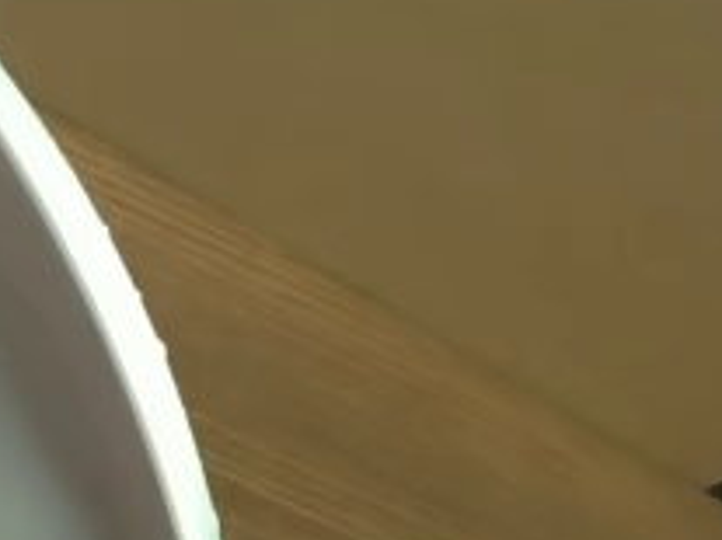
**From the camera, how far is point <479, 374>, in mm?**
about 678 mm

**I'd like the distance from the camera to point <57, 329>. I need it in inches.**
about 4.1 in

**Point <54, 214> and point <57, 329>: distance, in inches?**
about 0.4 in

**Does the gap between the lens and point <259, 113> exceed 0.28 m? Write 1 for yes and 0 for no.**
1

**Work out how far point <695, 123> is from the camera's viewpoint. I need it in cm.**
about 57.4 cm

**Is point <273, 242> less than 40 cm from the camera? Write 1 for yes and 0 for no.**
0

